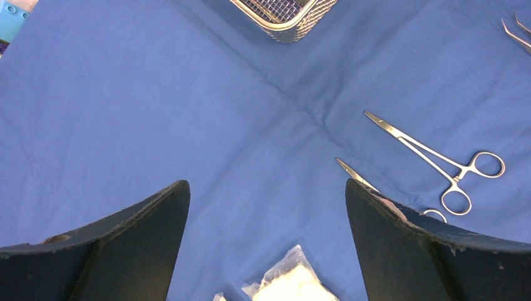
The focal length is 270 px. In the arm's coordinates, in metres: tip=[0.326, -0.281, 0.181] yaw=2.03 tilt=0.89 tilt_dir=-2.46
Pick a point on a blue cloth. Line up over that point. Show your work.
Blue cloth: pixel (155, 95)
Spot straight below the gripper: (305, 164)
Offset right in the image ~ -0.191 m
Offset up in the image ~ 0.085 m
Image right, in the arm's axes = (cos(yaw), sin(yaw)) = (cos(2.03), sin(2.03)) = (-0.443, 0.896)
Image up, in the arm's axes = (-sin(yaw), cos(yaw)) = (-0.896, -0.443)
Move = offset right * image right + offset up * image up = -0.191 * (-0.443, 0.896) + 0.085 * (-0.896, -0.443) = (0.008, -0.209) m
Goal = tip + move = (0.326, -0.281) + (0.008, -0.209) = (0.334, -0.490) m
Distance to move = sqrt(0.008**2 + (-0.209)**2) = 0.209 m
Already lined up (within 0.02 m)? 0.209 >= 0.02, so no
